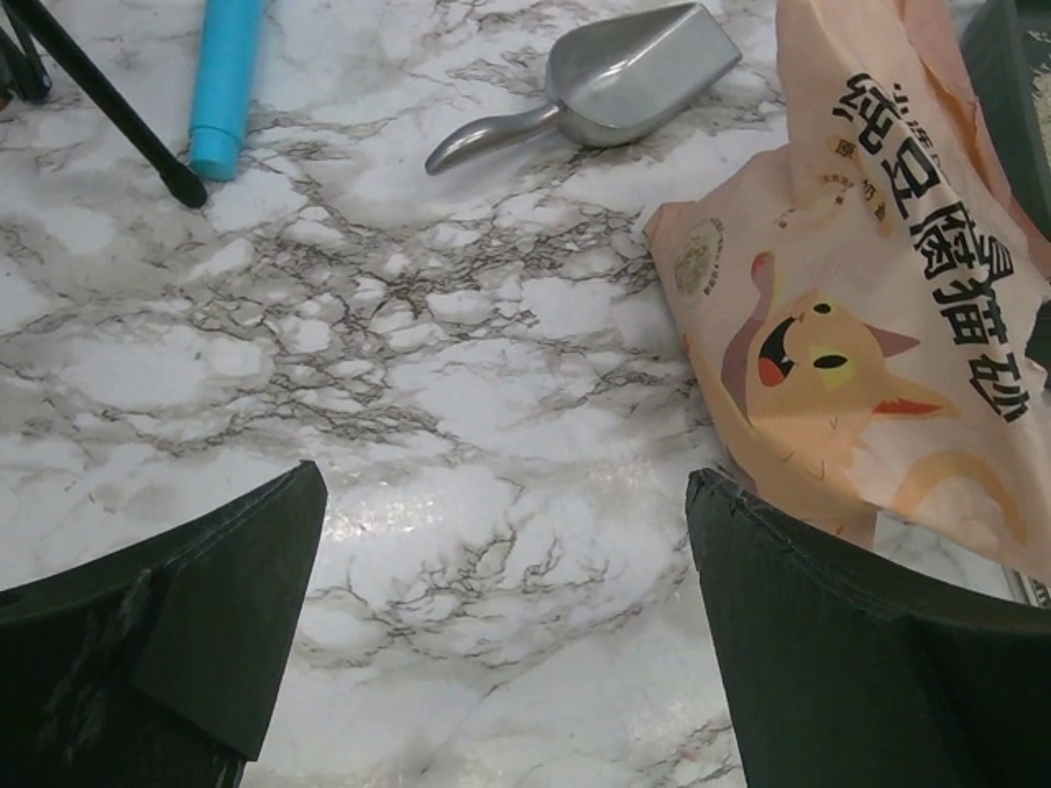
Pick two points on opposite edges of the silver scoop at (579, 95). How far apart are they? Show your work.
Real size ≈ 7.0 cm
Opposite edges: (566, 36), (590, 145)
Apparent size = sqrt((590 - 566)^2 + (145 - 36)^2) = 112 px
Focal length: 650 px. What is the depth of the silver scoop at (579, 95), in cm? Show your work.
Depth = focal length * real size / apparent size = 650 * 7.0 / 112 = 40.6 cm
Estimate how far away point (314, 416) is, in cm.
37.4
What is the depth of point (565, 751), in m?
0.34
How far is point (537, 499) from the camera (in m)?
0.38
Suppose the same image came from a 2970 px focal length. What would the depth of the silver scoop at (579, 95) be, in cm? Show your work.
Depth = focal length * real size / apparent size = 2970 * 7.0 / 112 = 185.6 cm
